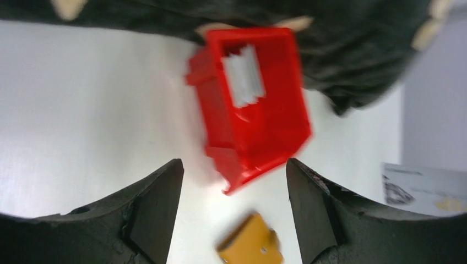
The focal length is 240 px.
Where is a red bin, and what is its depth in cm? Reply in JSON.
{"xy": [258, 133], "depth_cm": 34.9}
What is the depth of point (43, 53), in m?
0.210
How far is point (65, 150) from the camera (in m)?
0.219
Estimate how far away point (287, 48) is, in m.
0.287
